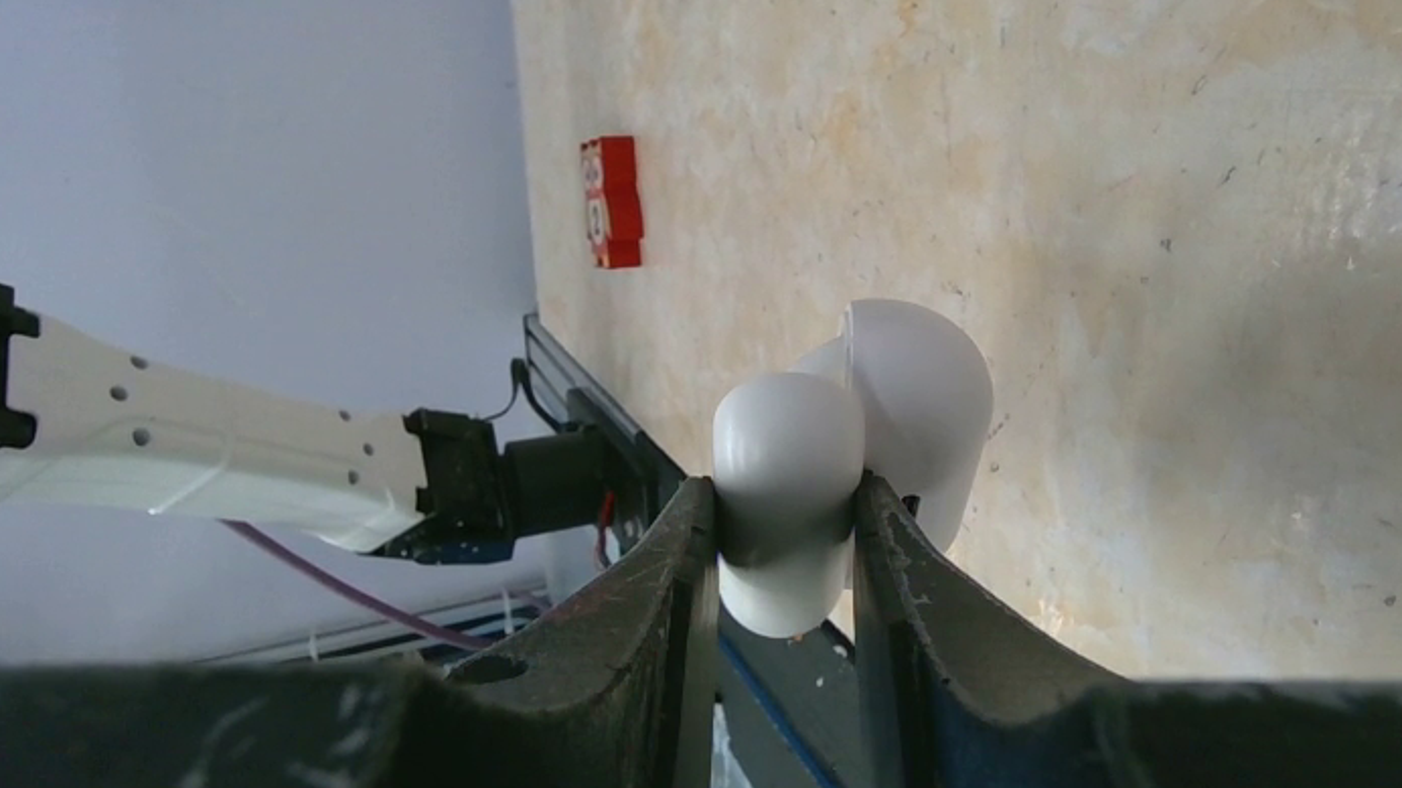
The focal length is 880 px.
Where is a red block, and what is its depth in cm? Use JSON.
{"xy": [608, 199], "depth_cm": 46.2}
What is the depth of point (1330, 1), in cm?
13.4
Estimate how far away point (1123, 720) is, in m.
0.036
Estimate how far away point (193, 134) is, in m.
0.675
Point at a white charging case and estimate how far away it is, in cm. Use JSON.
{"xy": [793, 466], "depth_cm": 12.8}
